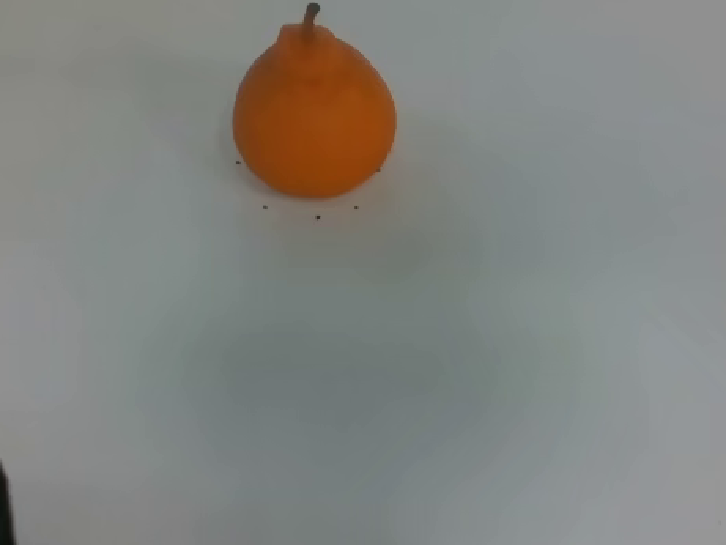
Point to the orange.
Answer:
[314,112]

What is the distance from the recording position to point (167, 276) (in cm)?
47.9

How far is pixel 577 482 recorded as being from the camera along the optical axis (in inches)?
16.01

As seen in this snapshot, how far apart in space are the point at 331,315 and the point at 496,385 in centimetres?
8.6

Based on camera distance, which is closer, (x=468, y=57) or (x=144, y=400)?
(x=144, y=400)

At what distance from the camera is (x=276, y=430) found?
422mm

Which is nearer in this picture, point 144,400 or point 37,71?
point 144,400

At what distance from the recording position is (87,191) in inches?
20.31

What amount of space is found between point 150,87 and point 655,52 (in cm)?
30.9

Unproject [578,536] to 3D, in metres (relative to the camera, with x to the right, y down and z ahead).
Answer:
(0.087, 0.106, 0.390)

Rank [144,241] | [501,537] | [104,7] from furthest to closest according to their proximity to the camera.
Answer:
[104,7] > [144,241] > [501,537]

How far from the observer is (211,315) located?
46.3 centimetres

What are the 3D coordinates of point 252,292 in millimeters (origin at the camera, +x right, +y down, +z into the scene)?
(-55, 10, 473)

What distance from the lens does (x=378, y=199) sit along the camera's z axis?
0.515 m

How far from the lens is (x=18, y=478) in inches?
15.91

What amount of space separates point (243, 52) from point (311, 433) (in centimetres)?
27.4

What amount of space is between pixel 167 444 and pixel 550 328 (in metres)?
0.186

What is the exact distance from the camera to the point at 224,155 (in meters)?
0.536
